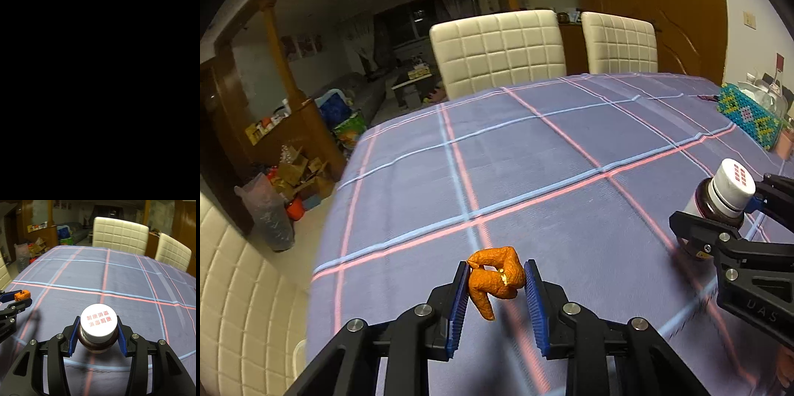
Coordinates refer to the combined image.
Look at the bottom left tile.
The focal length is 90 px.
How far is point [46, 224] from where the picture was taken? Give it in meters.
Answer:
~1.427 m
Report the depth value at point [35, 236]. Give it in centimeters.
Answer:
~157.5 cm
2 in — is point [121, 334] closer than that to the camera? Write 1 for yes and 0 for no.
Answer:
0
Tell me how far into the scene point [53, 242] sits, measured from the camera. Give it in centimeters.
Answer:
~176.9 cm
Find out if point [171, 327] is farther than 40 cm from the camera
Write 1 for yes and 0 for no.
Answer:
0
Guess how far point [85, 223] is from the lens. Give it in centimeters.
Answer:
~432.9 cm
